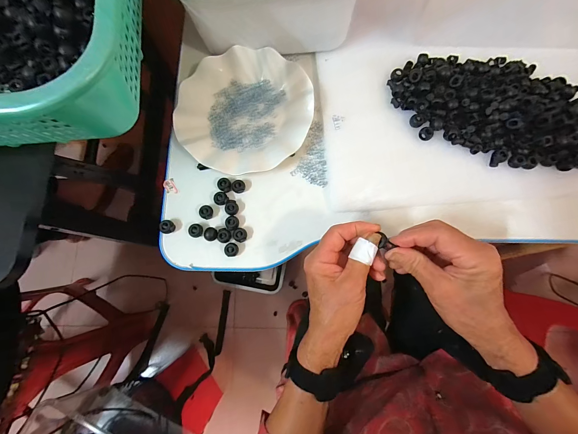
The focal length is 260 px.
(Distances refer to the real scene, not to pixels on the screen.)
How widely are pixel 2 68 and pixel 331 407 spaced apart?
55.4cm

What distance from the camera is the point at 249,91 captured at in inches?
14.72

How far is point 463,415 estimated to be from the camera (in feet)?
0.954

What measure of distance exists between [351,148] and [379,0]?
21.7 centimetres

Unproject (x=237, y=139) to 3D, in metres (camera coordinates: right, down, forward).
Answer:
(-0.071, -0.108, 0.367)

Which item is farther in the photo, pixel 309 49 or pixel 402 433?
pixel 309 49

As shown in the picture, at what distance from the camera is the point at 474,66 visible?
1.199ft

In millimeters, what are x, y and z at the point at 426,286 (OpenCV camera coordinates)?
(130, 65, 250)

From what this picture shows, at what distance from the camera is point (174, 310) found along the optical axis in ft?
3.194

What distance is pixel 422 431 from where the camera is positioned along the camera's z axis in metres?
0.278

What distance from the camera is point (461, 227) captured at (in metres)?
0.358

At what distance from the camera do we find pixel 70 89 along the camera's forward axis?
17.3cm

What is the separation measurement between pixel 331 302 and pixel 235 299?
78.6 cm

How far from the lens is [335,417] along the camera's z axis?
0.361m

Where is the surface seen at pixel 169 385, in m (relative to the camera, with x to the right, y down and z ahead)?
(-0.294, 0.413, 0.647)

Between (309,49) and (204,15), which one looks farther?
(309,49)

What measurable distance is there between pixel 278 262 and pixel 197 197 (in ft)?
0.457

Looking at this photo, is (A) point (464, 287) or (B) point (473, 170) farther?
(B) point (473, 170)

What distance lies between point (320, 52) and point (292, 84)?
0.264ft

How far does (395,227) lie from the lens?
0.358 m

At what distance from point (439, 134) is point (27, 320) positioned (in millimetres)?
831

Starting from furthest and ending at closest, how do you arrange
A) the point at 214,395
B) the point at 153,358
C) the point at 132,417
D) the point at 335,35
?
1. the point at 153,358
2. the point at 214,395
3. the point at 132,417
4. the point at 335,35

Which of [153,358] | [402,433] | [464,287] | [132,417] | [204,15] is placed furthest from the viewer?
[153,358]
